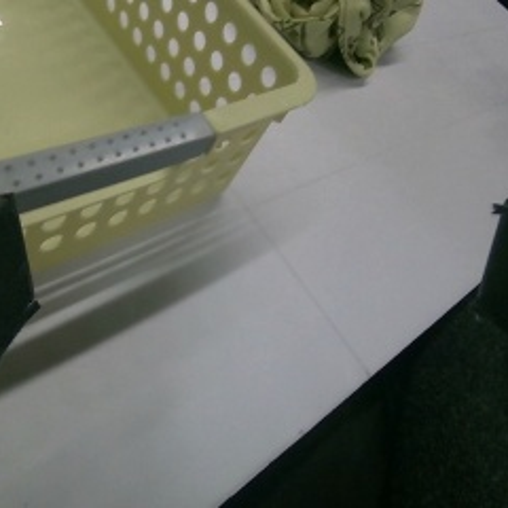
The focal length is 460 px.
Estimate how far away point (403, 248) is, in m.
0.278
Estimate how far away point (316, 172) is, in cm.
28.6
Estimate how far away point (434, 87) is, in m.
0.404
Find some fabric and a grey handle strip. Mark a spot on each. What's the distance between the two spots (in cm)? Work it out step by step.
Fabric: pixel (356, 26), depth ≈ 31.7 cm
Grey handle strip: pixel (70, 170), depth ≈ 12.3 cm
Difference across the image ≈ 19.1 cm
Depth difference = 31.7 − 12.3 = 19.4 cm
Straight-line distance = √(difference across the image² + depth difference²) = √(19.1² + 19.4²) = 27.2 cm
